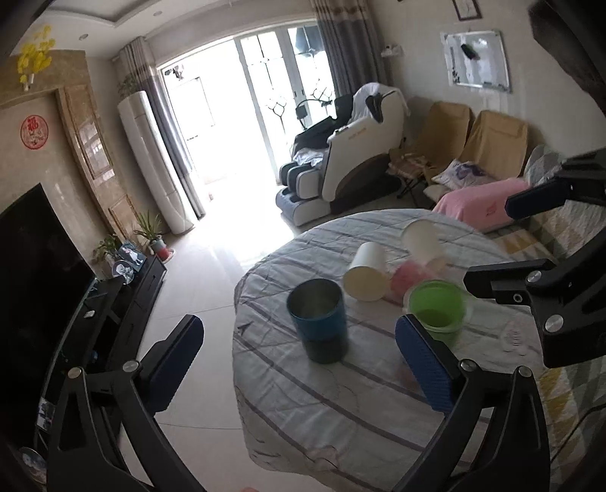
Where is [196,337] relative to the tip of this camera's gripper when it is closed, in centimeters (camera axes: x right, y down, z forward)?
(-4.7, 0.6, -3.4)

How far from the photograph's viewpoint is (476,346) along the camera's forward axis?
23.5 cm

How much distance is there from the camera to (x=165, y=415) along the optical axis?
824 millimetres

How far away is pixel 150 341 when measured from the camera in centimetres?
125.2

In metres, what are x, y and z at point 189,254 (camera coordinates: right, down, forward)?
(-0.997, 0.052, 2.008)

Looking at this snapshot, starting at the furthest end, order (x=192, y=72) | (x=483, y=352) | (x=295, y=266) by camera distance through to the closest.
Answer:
1. (x=192, y=72)
2. (x=295, y=266)
3. (x=483, y=352)

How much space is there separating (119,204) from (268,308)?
2.083 metres

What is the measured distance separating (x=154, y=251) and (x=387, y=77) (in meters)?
3.195

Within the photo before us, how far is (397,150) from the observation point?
176.2 cm

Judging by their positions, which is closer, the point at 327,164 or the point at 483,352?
the point at 483,352

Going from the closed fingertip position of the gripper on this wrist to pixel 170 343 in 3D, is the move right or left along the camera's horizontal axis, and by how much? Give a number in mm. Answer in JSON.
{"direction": "left", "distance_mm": 52}

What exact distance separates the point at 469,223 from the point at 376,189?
4.193 ft

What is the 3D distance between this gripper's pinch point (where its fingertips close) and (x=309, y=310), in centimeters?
16.1

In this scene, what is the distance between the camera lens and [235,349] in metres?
0.344

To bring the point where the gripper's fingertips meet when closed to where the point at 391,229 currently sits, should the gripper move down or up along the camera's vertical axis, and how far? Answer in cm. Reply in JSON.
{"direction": "up", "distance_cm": 8.0}

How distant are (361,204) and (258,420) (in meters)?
1.960

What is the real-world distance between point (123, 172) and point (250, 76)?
176.4 centimetres

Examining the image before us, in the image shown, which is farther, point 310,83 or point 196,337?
point 310,83

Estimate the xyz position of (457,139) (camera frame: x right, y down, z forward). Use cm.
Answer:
(122.2, -83.8, 133.2)

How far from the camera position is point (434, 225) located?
46.3 centimetres

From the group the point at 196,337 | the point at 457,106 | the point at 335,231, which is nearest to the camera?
the point at 196,337

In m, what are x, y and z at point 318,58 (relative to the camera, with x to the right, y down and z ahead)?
(0.244, -2.237, 2.060)

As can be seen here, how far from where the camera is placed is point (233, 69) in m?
2.206

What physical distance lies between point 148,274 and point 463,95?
2835 millimetres

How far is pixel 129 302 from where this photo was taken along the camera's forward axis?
1.270 meters

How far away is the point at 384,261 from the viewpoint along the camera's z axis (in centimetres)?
36.0

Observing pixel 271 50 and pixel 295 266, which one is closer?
pixel 295 266
